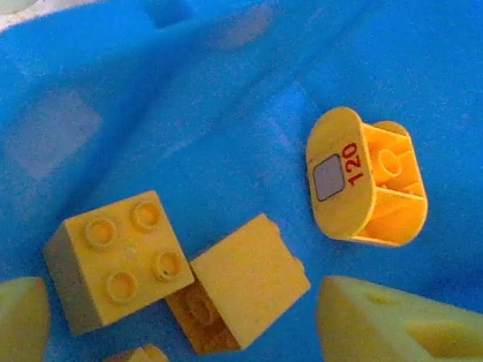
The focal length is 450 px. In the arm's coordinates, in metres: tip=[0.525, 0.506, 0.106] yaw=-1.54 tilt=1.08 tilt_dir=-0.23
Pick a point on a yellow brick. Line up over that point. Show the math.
Yellow brick: pixel (117, 259)
Spot straight below the gripper: (108, 333)
Gap right in the image ≈ -0.002 m
Gap up in the image ≈ 0.019 m
Image right, in the arm's axes = (cos(yaw), sin(yaw)) = (cos(-1.54), sin(-1.54)) = (0.031, -1.000)
Image up, in the arm's axes = (-sin(yaw), cos(yaw)) = (1.000, 0.031)
Move = gap right · image right + gap up · image up = -0.002 · (0.031, -1.000) + 0.019 · (1.000, 0.031) = (0.019, 0.003) m
New position = tip + move = (0.525, 0.506) + (0.019, 0.003) = (0.544, 0.509) m
Distance to move = √(0.019² + 0.003²) = 0.019 m
Already lined up (within 0.02 m)? 0.019 < 0.02, so yes
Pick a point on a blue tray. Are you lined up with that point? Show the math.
Blue tray: pixel (186, 90)
Spot straight below the gripper: (108, 333)
Gap right in the image ≈ 0.003 m
Gap up in the image ≈ 0.058 m
Image right, in the arm's axes = (cos(yaw), sin(yaw)) = (cos(-1.54), sin(-1.54)) = (0.031, -1.000)
Image up, in the arm's axes = (-sin(yaw), cos(yaw)) = (1.000, 0.031)
Move = gap right · image right + gap up · image up = 0.003 · (0.031, -1.000) + 0.058 · (1.000, 0.031) = (0.058, -0.001) m
New position = tip + move = (0.525, 0.506) + (0.058, -0.001) = (0.583, 0.505) m
Distance to move = √(0.058² + (-0.001)²) = 0.058 m
Lined up (within 0.02 m)? 0.058 ≥ 0.02, so no
